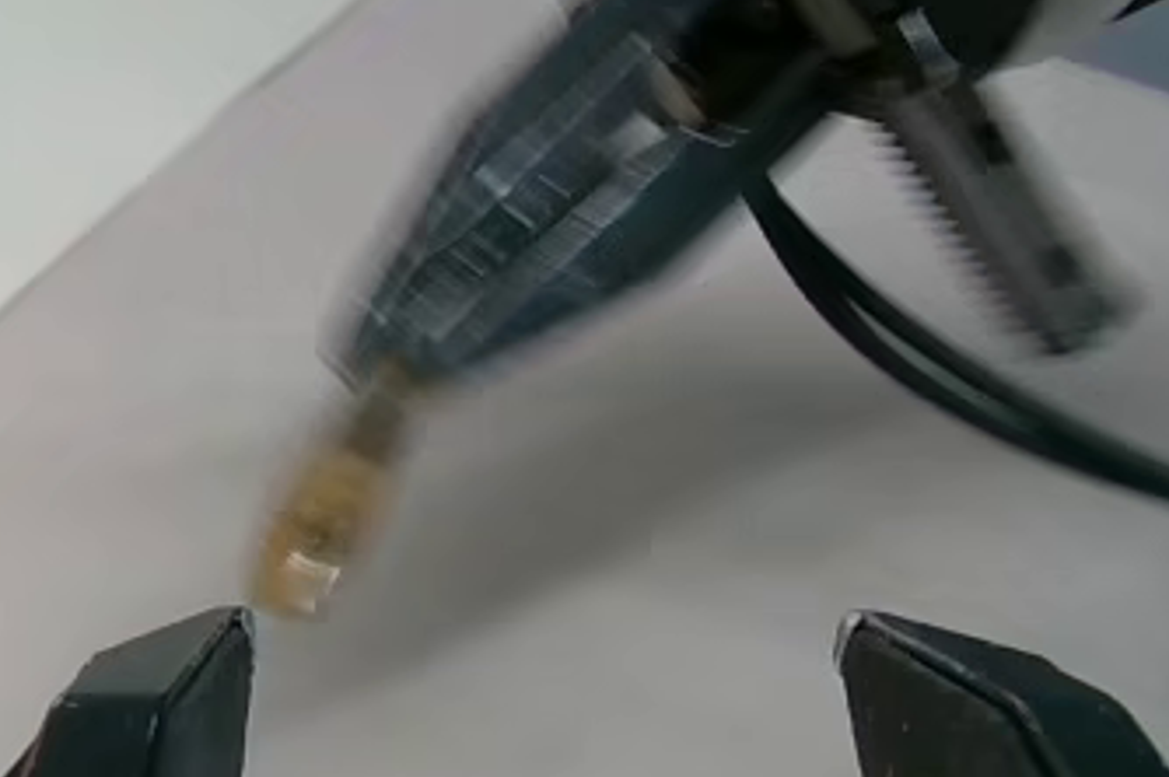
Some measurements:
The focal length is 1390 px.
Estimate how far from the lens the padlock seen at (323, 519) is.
5.9 in
